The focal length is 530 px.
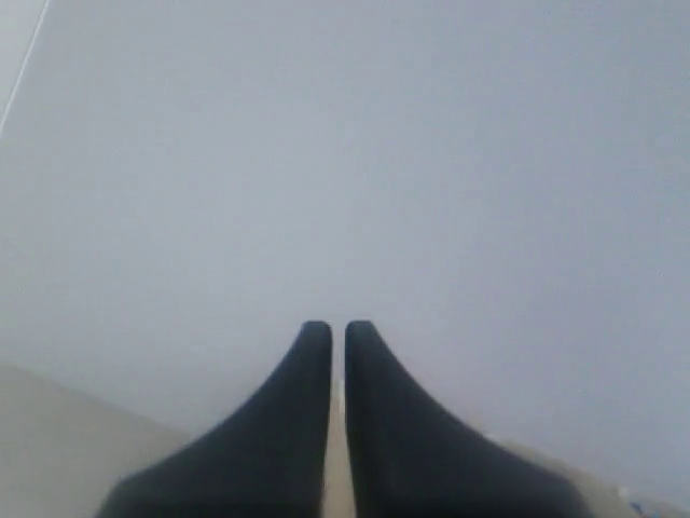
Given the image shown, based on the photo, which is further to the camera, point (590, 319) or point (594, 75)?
point (590, 319)

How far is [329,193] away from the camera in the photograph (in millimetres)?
645

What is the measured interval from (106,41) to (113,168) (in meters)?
0.15

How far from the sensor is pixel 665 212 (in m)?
0.63

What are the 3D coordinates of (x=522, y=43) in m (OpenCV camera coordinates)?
(0.205, -0.218, 0.610)

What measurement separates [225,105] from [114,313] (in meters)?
0.29

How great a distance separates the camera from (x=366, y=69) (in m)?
0.62

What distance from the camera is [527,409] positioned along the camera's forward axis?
2.209 ft

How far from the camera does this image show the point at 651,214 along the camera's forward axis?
63.0 cm

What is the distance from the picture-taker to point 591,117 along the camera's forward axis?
0.61 meters

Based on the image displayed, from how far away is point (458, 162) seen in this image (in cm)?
62.9

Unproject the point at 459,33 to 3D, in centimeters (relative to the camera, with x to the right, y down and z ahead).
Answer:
(13.4, -23.1, 61.3)

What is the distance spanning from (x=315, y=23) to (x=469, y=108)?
0.674 ft

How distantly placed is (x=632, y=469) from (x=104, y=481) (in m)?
0.63

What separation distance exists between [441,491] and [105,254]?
0.68 m

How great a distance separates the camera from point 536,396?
0.67 m

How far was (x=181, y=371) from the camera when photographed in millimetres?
670

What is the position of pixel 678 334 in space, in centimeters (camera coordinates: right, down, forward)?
(41.1, 12.1, 65.7)

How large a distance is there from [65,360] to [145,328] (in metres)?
0.11

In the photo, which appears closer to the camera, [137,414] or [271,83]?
[271,83]
